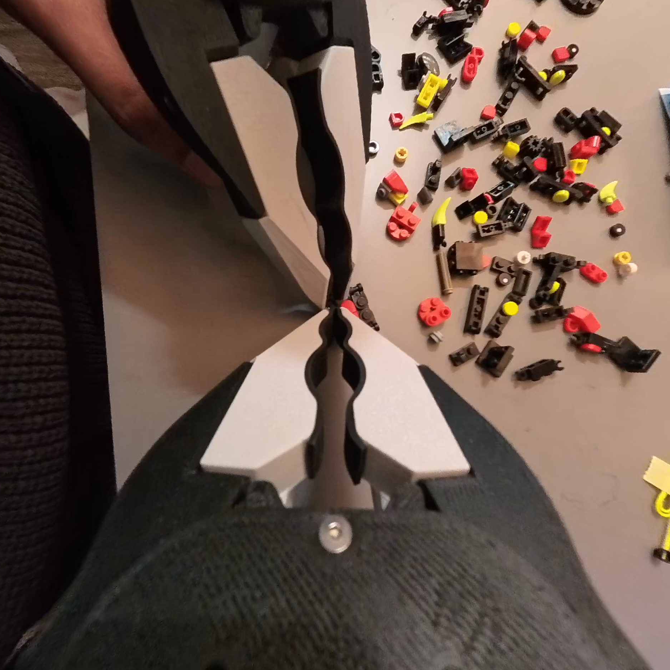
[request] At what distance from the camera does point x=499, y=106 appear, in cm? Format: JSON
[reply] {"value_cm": 18.3}
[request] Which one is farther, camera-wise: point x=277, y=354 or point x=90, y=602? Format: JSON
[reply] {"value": "point x=277, y=354"}
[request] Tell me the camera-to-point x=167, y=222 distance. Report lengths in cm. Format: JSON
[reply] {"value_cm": 16.3}
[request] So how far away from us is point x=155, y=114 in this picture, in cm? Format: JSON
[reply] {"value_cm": 9.6}
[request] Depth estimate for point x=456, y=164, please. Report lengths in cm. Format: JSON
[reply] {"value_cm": 18.1}
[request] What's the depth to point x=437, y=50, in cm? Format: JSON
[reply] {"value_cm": 18.7}
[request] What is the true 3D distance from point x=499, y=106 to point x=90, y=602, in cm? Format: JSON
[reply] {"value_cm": 27.4}
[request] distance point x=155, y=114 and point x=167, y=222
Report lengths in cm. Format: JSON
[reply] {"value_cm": 7.7}
